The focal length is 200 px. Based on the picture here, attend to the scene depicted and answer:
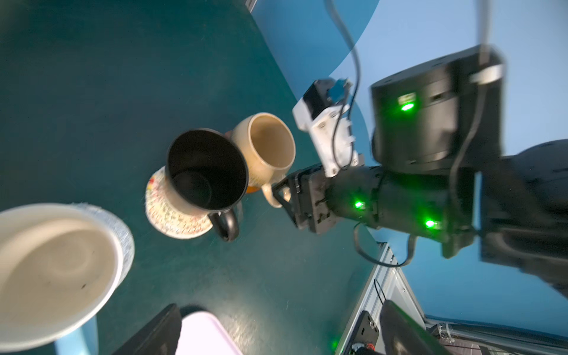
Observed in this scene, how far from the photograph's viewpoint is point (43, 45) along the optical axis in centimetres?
23.6

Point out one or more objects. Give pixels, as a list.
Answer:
- orange-brown coaster (252,189)

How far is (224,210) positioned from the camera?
0.22 m

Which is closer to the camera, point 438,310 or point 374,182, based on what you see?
point 374,182

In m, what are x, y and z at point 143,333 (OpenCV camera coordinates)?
(-0.050, 0.048, 0.072)

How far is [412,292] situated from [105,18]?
2.926 feet

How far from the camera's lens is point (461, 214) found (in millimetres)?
131

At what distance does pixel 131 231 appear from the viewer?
246 millimetres

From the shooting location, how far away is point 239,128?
0.28 meters

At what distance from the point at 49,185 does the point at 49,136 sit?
2.07 inches

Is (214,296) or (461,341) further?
(461,341)

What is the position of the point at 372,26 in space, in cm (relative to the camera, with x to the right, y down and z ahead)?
(17.4, -29.2, 37.5)

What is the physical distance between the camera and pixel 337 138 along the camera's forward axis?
8.57 inches

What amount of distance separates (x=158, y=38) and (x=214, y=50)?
9.4cm

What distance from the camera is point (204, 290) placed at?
0.916ft

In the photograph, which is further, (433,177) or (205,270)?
(205,270)

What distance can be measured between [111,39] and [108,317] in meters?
0.34

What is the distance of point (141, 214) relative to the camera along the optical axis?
25.6 cm
